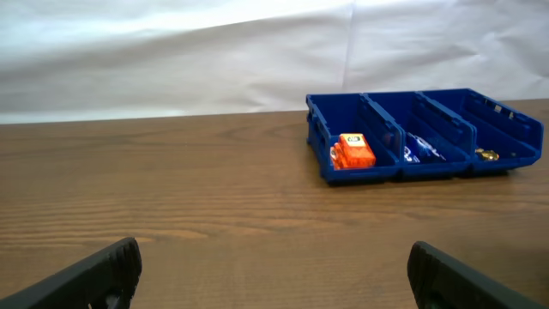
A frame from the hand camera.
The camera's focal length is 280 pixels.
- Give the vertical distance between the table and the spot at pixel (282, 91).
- 1.9 in.
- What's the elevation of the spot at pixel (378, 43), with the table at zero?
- 5.4 in.
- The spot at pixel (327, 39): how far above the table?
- 5.8 in.
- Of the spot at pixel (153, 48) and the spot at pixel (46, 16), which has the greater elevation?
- The spot at pixel (46, 16).
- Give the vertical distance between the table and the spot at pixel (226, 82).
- 2.8 in.
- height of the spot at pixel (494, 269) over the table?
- 0.0 in.
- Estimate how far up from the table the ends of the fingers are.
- 6.5 in.
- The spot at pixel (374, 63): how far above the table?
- 3.9 in.
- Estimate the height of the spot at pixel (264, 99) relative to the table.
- 1.2 in.
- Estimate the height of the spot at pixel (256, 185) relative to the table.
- 0.0 in.
